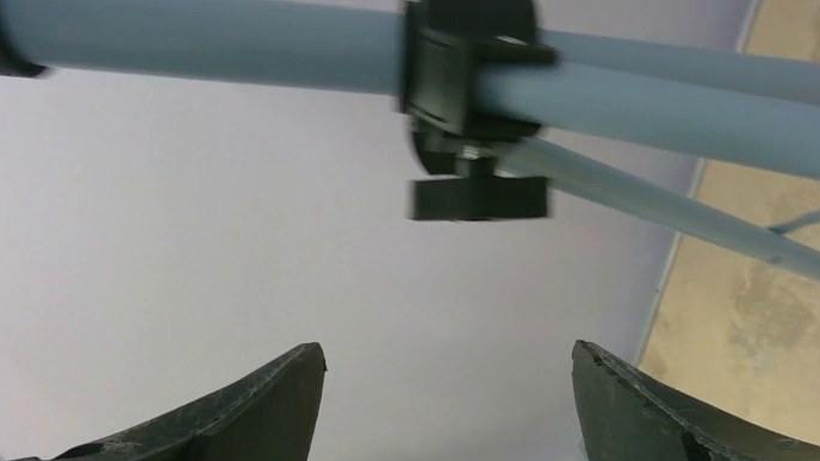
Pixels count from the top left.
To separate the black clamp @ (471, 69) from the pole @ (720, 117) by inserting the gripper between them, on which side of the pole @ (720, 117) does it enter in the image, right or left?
left
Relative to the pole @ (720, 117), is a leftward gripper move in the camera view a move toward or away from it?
away from
